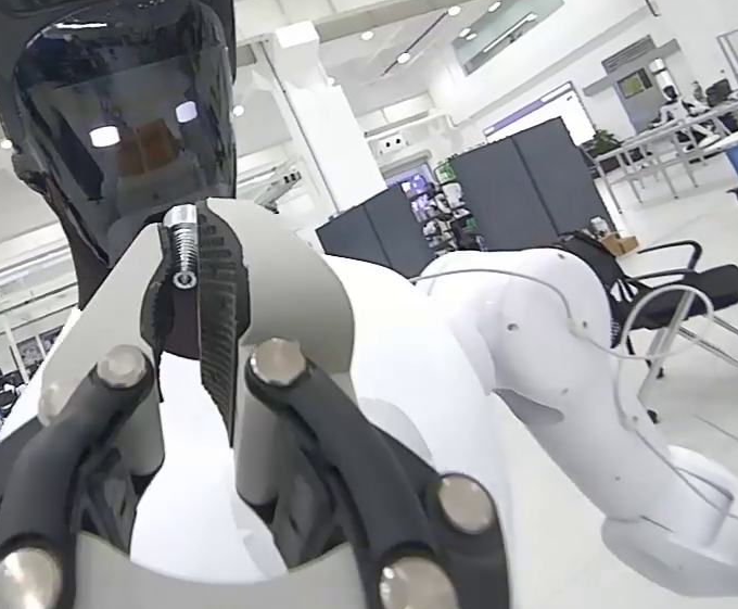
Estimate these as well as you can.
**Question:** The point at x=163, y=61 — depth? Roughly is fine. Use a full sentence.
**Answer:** Measured from the camera, the point at x=163, y=61 is 26 cm away.

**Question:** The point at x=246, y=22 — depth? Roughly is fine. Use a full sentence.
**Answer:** Measured from the camera, the point at x=246, y=22 is 515 cm away.

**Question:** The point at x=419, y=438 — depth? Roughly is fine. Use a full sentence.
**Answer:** Measured from the camera, the point at x=419, y=438 is 28 cm away.

